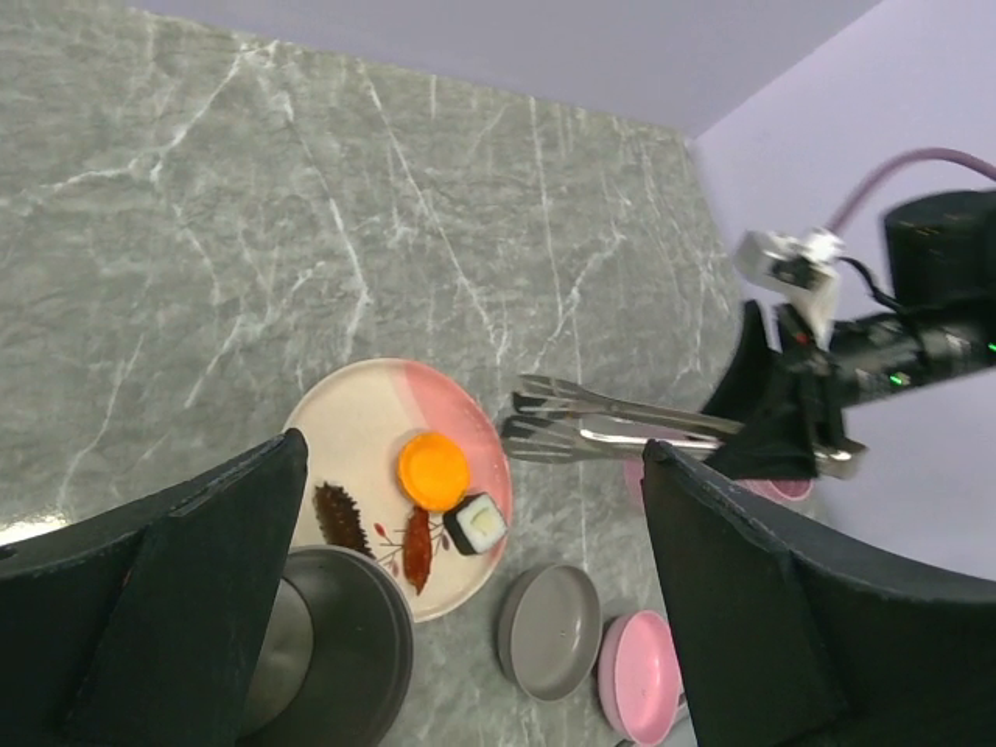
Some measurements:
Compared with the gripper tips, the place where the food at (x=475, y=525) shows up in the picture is lower.
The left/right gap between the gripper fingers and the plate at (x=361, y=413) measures 104 mm left.
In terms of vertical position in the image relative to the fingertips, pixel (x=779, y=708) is further down.
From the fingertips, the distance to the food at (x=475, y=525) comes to 356 mm.
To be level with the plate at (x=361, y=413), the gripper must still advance 206 mm.
